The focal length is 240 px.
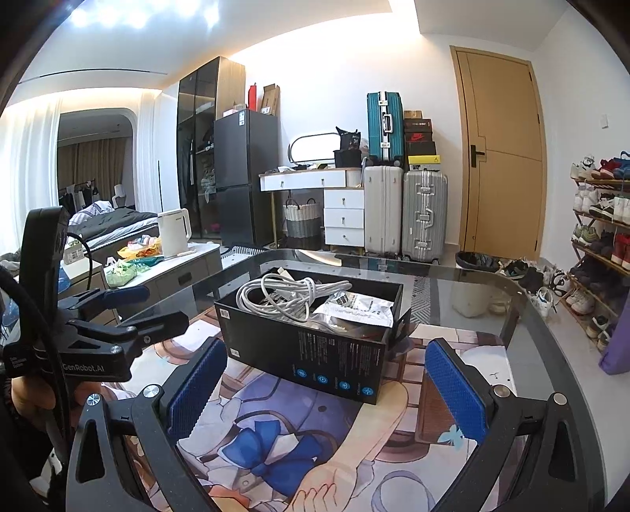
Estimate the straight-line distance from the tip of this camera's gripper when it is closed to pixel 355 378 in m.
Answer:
0.09

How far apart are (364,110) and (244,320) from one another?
2.41 meters

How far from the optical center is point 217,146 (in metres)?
2.13

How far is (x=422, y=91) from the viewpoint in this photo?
1.66m

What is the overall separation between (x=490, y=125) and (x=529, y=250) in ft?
4.21

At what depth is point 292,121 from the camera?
2.23 meters

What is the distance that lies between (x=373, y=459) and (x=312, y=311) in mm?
153

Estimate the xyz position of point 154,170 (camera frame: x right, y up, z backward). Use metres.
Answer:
(-2.465, 1.458, -2.571)

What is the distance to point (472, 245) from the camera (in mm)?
2048

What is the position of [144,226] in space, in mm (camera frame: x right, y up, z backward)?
(-1421, 359, -1459)

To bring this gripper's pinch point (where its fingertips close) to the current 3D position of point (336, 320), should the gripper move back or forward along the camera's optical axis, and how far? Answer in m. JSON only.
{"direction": "forward", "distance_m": 0.086}

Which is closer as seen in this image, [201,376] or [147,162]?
[201,376]

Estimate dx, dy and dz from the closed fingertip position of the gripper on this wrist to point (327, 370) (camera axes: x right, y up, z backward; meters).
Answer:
(-0.001, -0.050, -0.073)

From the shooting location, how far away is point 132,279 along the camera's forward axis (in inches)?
29.31

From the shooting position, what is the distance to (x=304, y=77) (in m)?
1.98

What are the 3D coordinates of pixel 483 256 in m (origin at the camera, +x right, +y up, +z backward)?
(0.860, 0.087, -1.127)

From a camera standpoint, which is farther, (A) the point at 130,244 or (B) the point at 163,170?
(B) the point at 163,170

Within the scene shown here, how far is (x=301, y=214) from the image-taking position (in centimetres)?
209.0

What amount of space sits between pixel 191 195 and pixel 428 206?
2686 millimetres

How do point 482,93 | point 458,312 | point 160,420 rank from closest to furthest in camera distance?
point 160,420, point 458,312, point 482,93

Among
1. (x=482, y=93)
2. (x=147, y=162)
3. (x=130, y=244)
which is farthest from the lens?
(x=147, y=162)

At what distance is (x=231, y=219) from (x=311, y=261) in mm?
2047

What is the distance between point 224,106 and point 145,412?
3.00 m

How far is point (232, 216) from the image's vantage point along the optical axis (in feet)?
7.70

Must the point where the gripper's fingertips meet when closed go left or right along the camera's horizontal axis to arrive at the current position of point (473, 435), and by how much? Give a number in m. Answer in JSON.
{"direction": "right", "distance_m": 0.047}

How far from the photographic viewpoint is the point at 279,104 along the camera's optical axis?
220.1 centimetres

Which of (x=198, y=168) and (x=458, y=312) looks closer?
(x=458, y=312)
